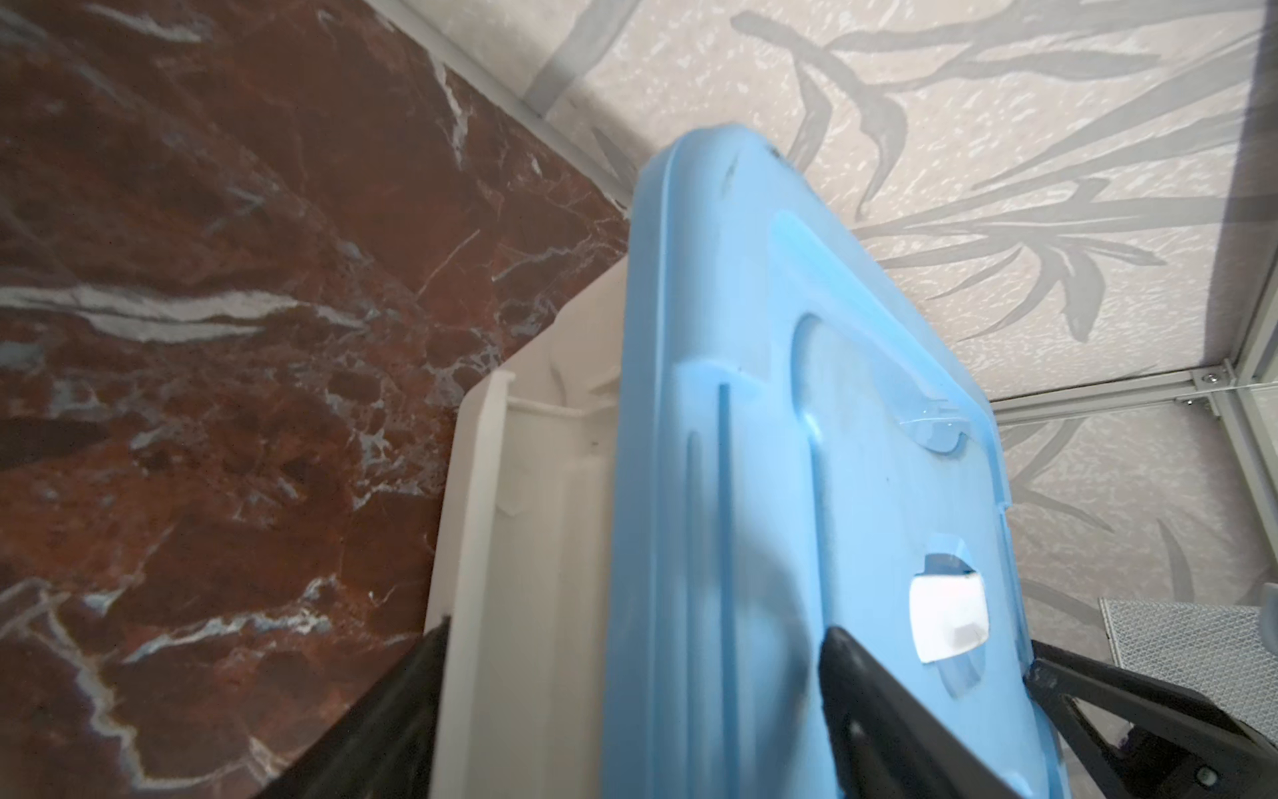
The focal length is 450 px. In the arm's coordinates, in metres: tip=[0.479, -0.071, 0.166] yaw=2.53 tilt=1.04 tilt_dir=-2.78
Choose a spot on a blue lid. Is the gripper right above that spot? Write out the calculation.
Blue lid: pixel (809, 453)
Spot straight below the gripper: (632, 657)
Gap right in the picture ≈ 0.040 m
Gap up in the picture ≈ 0.043 m
Picture right, in the arm's axes = (cos(yaw), sin(yaw)) = (cos(2.53), sin(2.53)) = (-0.819, 0.574)
Picture up, in the arm's axes = (-sin(yaw), cos(yaw)) = (-0.574, -0.819)
Move = gap right · picture right + gap up · picture up = 0.040 · (-0.819, 0.574) + 0.043 · (-0.574, -0.819) = (-0.057, -0.012) m
Goal = tip + move = (0.479, -0.071) + (-0.057, -0.012) = (0.422, -0.083) m
Distance to move = √((-0.057)² + (-0.012)²) = 0.058 m
Lined up (within 0.02 m)? 0.058 ≥ 0.02, so no
